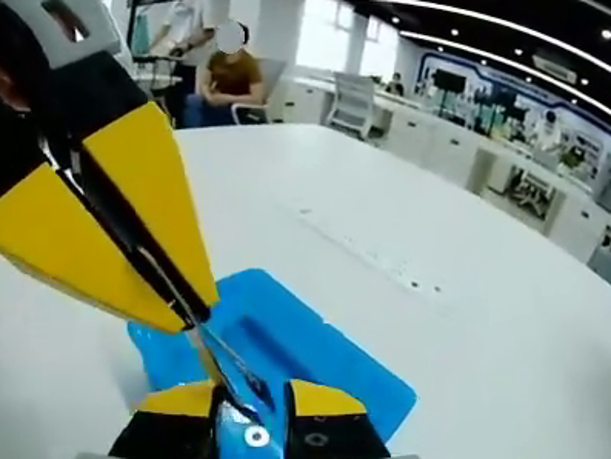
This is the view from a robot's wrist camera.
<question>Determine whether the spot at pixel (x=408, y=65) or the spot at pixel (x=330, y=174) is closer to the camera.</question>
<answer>spot at pixel (x=330, y=174)</answer>
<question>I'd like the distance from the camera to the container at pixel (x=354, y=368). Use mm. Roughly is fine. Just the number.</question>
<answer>221</answer>
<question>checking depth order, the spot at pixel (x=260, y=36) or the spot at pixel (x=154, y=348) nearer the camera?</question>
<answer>spot at pixel (x=154, y=348)</answer>
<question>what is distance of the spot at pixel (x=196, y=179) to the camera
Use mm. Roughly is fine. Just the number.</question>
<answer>525</answer>
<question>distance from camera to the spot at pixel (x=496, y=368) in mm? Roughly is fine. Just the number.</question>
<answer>292</answer>
